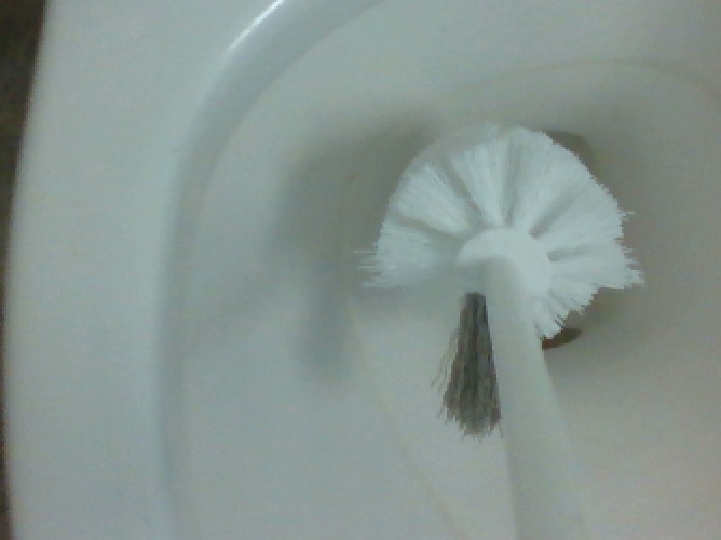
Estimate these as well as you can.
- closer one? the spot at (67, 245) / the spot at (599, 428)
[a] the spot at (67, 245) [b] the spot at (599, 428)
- a
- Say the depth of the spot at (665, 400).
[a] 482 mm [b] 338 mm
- a
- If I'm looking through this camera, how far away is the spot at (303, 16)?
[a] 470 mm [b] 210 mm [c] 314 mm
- c
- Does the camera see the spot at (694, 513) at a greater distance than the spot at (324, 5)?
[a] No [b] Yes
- b
